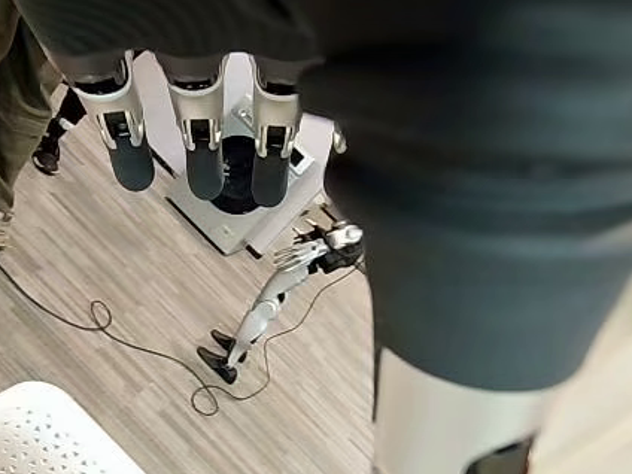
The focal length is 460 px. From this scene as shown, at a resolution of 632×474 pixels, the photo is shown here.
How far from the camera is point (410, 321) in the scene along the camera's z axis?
0.266 feet

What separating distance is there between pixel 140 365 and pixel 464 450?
5.760 ft

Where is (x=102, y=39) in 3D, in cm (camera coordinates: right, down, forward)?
(-3.8, -3.5, 8.3)

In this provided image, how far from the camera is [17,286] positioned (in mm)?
1502

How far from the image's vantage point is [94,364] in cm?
151.0

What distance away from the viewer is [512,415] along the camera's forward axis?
0.286 feet

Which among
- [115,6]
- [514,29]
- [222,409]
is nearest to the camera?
[514,29]

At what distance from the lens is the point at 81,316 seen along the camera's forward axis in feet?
5.285

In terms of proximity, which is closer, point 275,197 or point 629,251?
point 629,251

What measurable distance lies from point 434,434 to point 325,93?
0.221ft

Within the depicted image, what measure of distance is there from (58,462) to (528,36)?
39.6cm

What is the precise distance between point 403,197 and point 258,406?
6.726 feet

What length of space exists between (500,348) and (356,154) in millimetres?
39

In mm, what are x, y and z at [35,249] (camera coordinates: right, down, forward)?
(-1070, 46, 1681)

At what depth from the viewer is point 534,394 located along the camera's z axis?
3.34 inches

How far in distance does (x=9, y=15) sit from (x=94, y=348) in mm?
1033

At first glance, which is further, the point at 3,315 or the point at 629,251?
the point at 3,315

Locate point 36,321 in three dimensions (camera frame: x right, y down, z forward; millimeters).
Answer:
(-938, 281, 1463)

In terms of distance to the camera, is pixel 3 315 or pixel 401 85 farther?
pixel 3 315

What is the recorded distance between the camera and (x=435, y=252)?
0.071 m

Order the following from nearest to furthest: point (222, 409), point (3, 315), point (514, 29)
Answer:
point (514, 29) < point (3, 315) < point (222, 409)

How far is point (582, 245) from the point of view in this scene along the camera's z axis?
0.222ft

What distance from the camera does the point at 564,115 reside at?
0.056 m
